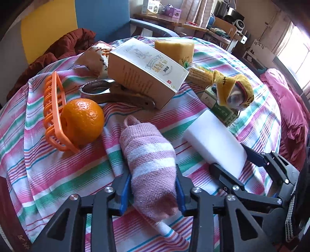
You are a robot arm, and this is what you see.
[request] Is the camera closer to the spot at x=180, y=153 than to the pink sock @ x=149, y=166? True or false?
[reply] false
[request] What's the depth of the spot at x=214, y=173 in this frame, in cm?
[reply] The spot at x=214, y=173 sits about 12.5 cm away.
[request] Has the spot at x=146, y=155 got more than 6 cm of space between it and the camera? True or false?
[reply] true
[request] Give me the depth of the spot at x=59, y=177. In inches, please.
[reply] Its depth is about 4.0 in.
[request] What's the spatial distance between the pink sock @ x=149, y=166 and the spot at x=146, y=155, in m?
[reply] It's about 0.010 m.
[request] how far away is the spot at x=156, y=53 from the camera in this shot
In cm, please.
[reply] It's 12.7 cm away.
